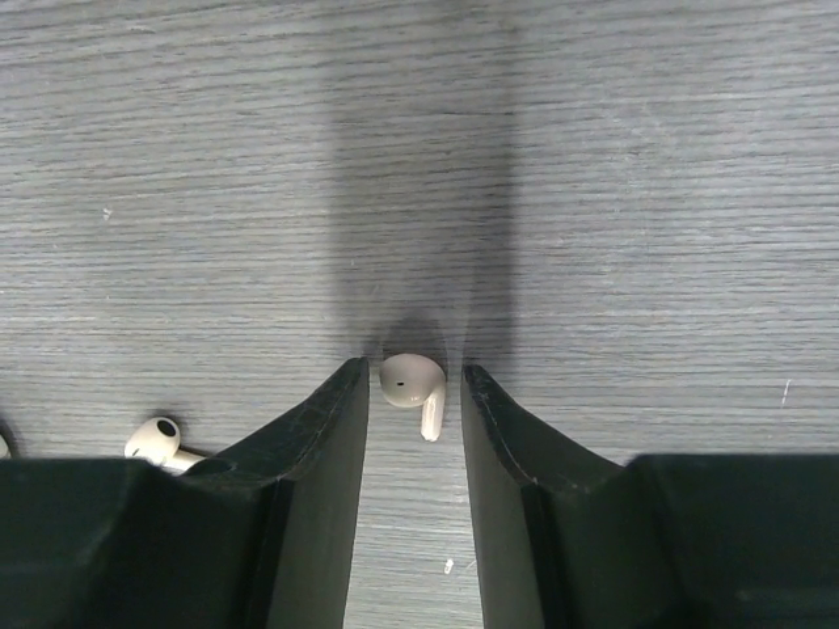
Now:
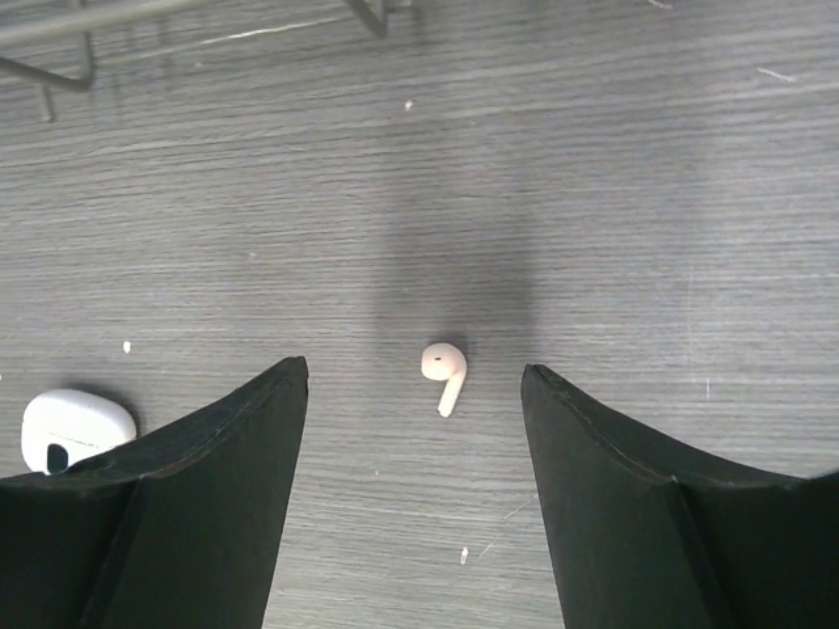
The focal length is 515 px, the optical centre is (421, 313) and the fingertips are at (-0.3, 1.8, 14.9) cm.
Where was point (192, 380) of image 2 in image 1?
[65, 382]
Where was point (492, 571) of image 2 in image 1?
[475, 580]
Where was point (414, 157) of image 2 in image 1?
[349, 43]
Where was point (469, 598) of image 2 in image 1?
[456, 603]
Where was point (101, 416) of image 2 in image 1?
out of view
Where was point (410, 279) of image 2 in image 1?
[358, 247]
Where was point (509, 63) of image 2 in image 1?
out of view
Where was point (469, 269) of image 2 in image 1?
[447, 231]
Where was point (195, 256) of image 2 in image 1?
[19, 213]
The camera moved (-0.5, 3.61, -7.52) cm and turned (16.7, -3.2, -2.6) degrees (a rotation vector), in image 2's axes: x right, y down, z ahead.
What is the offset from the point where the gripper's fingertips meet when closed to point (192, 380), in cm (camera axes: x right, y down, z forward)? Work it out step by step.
Match in image 1: (65, 382)
Lens distortion: small
Without the rotation = (65, 382) rotated by (-16.7, 3.2, 2.6) degrees = (74, 523)
Shift in y = 523 - 380 = 143 px
Pixels from centre = 523 - 313 = 210 px
Depth = (focal length · move down - pixels from centre · move ahead) / shift = (515 · 3.61 - 210 · (-7.52)) / 143 = (1859.15 - (-1579.2)) / 143 = 3438.35 / 143 = 24.0 cm
Right of the camera = (x - centre x) · depth / focal length = (192 - 421) · 24.0 / 515 = -10.7 cm
Down from the camera = (y - centre y) · depth / focal length = (380 - 313) · 24.0 / 515 = 3.1 cm
Offset = (right, down, depth) - fingertips = (-10.7, 3.1, 24.0) - (-0.3, 1.8, 14.9) = (-10.4, 1.3, 9.1) cm
Between the fingers? no
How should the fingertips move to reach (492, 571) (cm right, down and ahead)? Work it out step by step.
Match in image 1: (475, 580)
Lens distortion: small
Without the rotation = (475, 580) rotated by (-16.7, 3.2, 2.6) degrees = (502, 819)
Shift in y = 819 - 571 = 248 px
Pixels from centre = 819 - 313 = 506 px
Depth = (focal length · move down - pixels from centre · move ahead) / shift = (515 · 3.61 - 506 · (-7.52)) / 248 = (1859.15 - (-3805.12)) / 248 = 5664.27 / 248 = 22.8 cm
Right of the camera = (x - centre x) · depth / focal length = (492 - 421) · 22.8 / 515 = 3.1 cm
Down from the camera = (y - centre y) · depth / focal length = (571 - 313) · 22.8 / 515 = 11.4 cm
Offset = (right, down, depth) - fingertips = (3.1, 11.4, 22.8) - (-0.3, 1.8, 14.9) = (3.4, 9.6, 7.9) cm
Between the fingers? no
